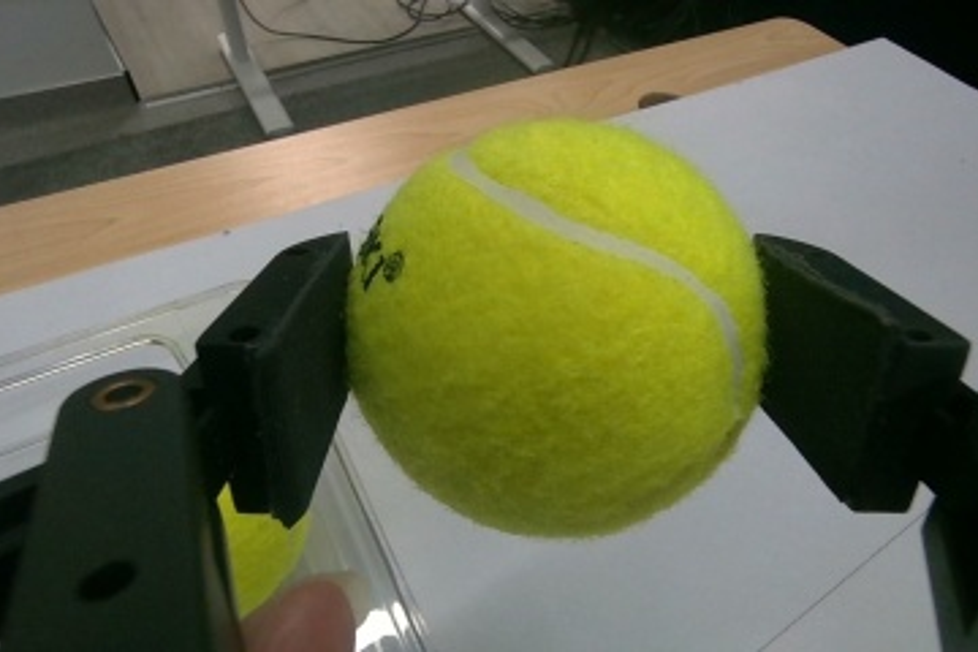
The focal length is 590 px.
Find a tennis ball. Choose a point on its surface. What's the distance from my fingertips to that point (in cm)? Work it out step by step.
Where the fingertips would meet: pixel (536, 300), depth ≈ 10.8 cm
Tennis ball: pixel (555, 324), depth ≈ 7.9 cm
Ahead = object depth − fingertip depth = 7.9 − 10.8 = -2.9 cm
Right of the fingertips ≈ 0.1 cm
Down from the fingertips ≈ 0.4 cm
Distance = √(ahead² + right² + down²) = √((-2.9)² + 0.1² + 0.4²) = 2.9 cm
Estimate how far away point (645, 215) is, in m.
0.08
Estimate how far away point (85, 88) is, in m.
1.44
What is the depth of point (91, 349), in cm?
26.6
